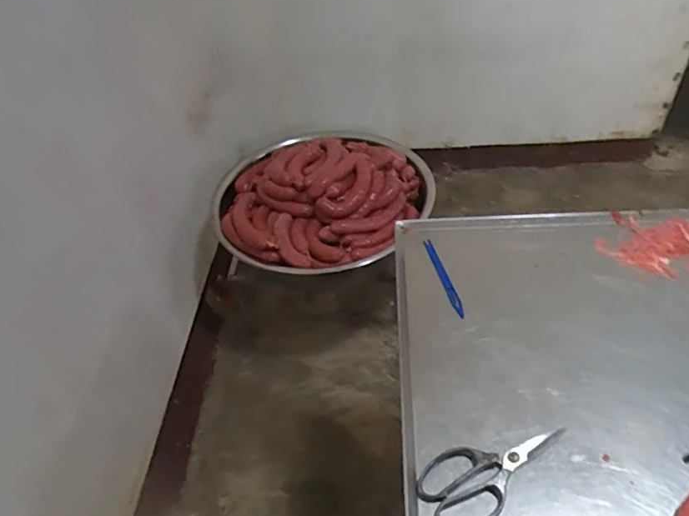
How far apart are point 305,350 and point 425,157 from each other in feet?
3.09

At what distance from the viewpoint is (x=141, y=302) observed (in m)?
1.25

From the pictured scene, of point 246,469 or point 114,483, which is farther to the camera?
point 246,469

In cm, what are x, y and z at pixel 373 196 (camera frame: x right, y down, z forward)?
(8.0, -17.0, 144.9)

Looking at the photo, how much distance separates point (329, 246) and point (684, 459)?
3.036ft

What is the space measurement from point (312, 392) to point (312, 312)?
10.29 inches

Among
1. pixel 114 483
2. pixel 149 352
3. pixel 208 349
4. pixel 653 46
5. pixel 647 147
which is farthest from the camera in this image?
pixel 647 147

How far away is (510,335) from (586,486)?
9.08 inches

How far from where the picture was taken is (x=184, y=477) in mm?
1356

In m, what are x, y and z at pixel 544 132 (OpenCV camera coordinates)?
(0.896, -0.565, 2.332)

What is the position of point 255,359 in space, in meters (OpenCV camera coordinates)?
(-0.280, 0.322, 1.695)

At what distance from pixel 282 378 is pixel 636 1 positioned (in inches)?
76.25

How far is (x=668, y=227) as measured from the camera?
910 mm

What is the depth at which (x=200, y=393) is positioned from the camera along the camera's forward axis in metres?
1.55

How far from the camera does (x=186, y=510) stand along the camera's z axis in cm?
136.4

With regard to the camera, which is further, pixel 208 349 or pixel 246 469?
pixel 208 349

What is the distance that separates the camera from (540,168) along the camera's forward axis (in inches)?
88.93

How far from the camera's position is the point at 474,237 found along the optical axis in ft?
3.01

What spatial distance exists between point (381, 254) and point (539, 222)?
47.7 centimetres

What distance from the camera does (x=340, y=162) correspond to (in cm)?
148.3

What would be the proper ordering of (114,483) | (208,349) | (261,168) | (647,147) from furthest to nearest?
(647,147) > (208,349) > (261,168) > (114,483)

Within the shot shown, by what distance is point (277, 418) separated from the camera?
1588 millimetres

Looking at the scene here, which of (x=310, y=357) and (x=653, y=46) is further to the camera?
(x=653, y=46)
